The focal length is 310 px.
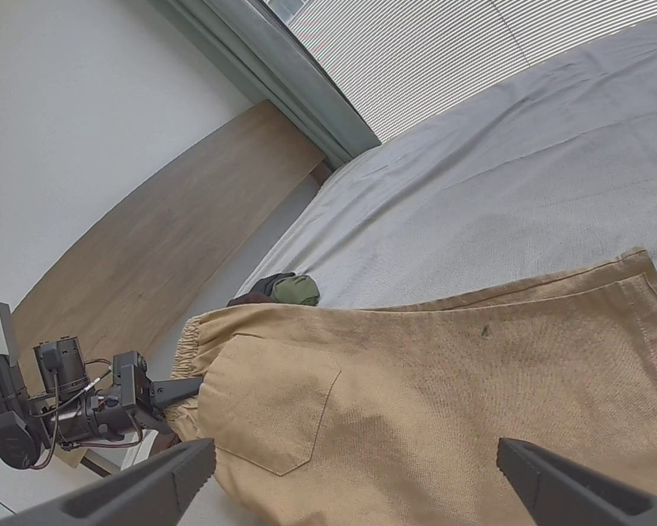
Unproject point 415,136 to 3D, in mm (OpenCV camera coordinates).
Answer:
(284, -423, 969)

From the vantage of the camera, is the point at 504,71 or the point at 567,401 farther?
the point at 504,71

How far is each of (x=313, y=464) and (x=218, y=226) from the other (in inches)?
38.12

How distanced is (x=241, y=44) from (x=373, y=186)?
932 millimetres

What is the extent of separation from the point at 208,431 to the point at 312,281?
13.56 inches

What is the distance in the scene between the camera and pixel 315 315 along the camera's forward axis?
1.050 ft

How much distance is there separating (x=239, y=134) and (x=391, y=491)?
1306mm

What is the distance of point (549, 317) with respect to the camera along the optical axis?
0.641ft

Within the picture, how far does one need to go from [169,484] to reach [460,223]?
420 millimetres

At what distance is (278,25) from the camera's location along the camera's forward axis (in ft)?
3.784

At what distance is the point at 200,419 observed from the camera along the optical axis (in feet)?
0.897

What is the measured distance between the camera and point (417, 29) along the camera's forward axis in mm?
959

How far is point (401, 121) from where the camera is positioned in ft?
4.056

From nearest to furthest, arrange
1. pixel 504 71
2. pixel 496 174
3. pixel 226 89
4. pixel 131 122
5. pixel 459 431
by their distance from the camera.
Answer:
pixel 459 431, pixel 496 174, pixel 504 71, pixel 131 122, pixel 226 89

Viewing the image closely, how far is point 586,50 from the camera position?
56.4cm

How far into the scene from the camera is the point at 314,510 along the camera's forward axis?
182 millimetres

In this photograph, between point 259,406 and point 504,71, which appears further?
point 504,71

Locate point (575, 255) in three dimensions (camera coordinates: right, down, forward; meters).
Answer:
(0.220, -0.010, 0.225)

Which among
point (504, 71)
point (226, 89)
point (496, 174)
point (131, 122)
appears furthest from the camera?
point (226, 89)

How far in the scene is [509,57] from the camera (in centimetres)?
86.4

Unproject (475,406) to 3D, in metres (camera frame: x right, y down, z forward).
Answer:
(0.106, 0.103, 0.193)

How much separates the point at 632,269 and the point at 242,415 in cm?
34.1

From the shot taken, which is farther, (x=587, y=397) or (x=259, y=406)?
(x=259, y=406)
